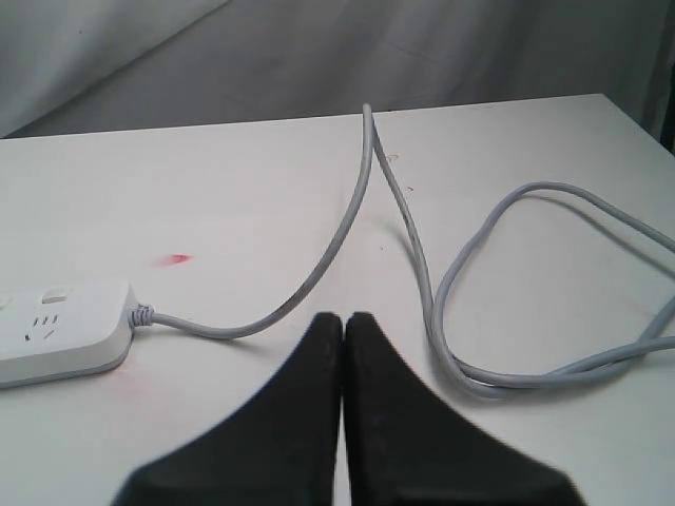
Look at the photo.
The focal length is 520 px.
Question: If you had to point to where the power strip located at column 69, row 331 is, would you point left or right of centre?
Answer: left

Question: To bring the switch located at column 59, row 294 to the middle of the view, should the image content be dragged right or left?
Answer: right

